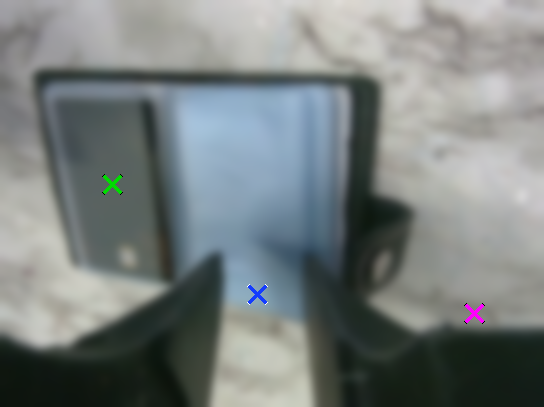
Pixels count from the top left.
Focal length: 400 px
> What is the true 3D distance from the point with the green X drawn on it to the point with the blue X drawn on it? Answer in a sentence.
That's roughly 0.082 meters.
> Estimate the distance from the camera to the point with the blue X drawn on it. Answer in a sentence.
The camera is 0.171 meters from the point with the blue X drawn on it.
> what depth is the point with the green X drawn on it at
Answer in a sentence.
Its depth is about 0.181 meters.
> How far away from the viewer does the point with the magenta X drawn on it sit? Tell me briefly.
Approximately 0.147 meters.
